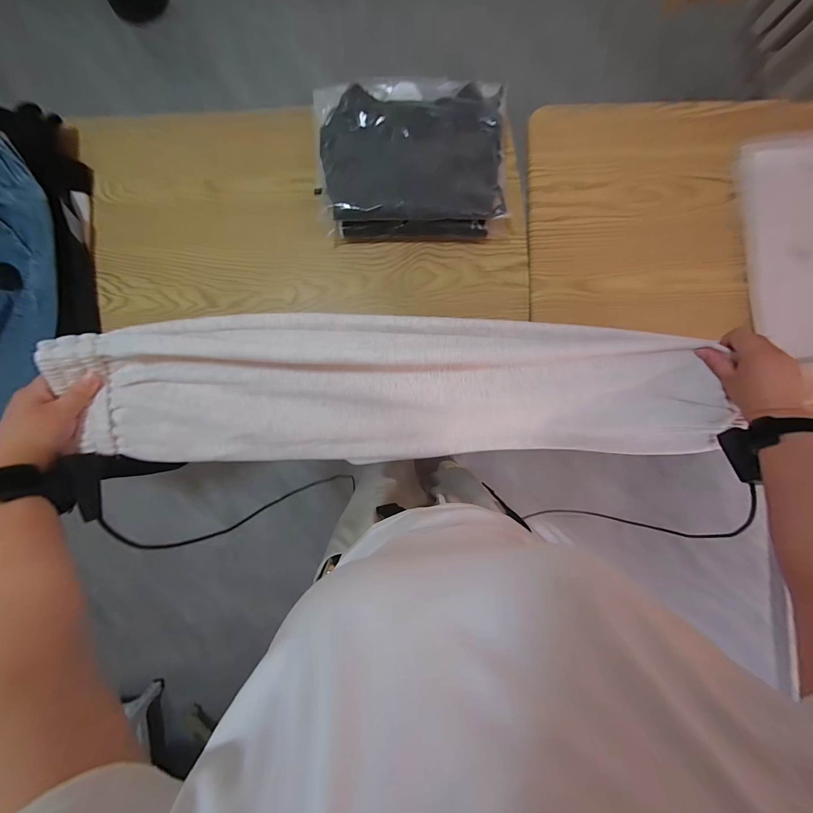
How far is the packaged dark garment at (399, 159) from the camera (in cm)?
57.3
